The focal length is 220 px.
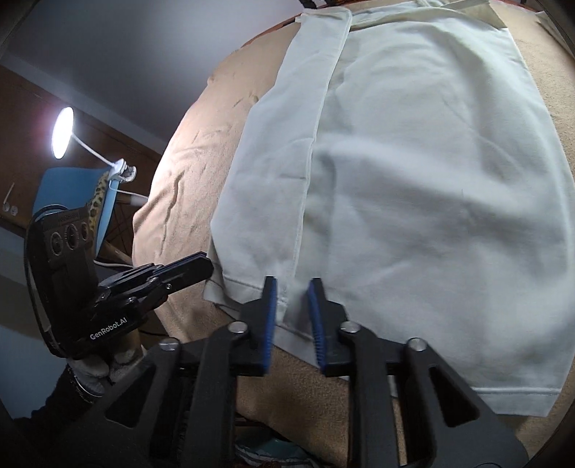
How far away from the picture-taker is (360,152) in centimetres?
12.2

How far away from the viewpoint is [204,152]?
0.870 ft

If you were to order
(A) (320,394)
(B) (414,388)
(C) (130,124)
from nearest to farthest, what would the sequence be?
(B) (414,388)
(A) (320,394)
(C) (130,124)

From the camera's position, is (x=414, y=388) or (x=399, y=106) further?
(x=399, y=106)

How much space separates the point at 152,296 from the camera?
136 millimetres

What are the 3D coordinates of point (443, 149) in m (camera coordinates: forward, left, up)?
(0.096, -0.085, 0.047)

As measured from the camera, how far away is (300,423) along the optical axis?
0.355ft

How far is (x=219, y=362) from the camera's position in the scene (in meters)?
0.062

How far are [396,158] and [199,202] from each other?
0.205 metres

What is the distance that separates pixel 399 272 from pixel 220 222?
0.421 ft

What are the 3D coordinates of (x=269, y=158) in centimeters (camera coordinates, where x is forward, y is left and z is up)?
(15.4, 1.3, 5.3)

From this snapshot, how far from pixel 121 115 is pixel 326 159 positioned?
1.626 metres

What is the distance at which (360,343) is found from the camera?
0.231ft

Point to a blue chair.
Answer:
[73, 190]

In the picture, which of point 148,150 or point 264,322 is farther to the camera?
point 148,150

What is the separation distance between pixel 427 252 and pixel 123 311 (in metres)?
0.191

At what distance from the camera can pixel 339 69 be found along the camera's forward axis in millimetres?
152

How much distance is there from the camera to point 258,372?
0.066m

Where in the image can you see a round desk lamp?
(62, 132)
